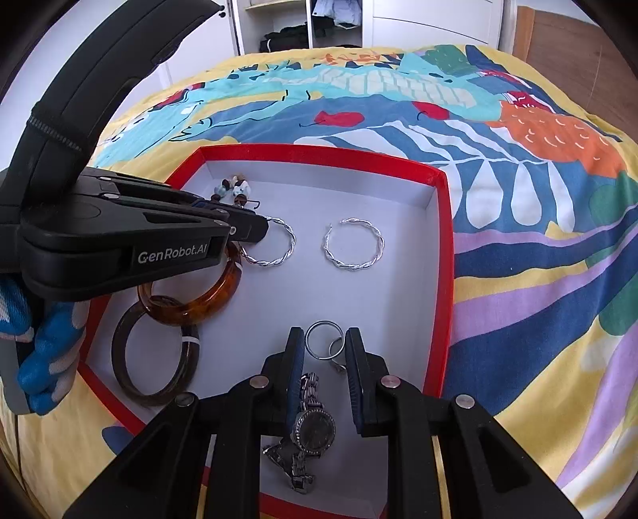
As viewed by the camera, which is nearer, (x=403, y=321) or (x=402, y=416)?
(x=402, y=416)

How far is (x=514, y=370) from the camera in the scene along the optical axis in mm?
93

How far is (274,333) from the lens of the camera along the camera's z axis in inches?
5.13

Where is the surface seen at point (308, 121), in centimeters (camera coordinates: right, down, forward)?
(-2.0, -18.4, 26.0)

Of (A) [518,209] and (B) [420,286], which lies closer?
(B) [420,286]

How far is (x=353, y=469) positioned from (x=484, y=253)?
14.7 centimetres

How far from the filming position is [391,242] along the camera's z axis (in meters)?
0.154

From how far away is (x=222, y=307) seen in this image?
139 millimetres

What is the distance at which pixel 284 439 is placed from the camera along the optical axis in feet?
0.325

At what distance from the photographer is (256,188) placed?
191 mm

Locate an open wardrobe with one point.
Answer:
[311,24]

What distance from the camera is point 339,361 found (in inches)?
4.75

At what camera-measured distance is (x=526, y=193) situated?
167mm

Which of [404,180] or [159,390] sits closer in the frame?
[159,390]

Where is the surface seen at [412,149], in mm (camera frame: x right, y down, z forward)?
(84, -117, 204)

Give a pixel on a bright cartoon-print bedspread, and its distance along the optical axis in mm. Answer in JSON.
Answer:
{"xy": [518, 279], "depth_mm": 121}

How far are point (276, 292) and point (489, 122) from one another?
39.1cm

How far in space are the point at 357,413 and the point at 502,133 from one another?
14.91 inches

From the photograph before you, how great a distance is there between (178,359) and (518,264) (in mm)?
225
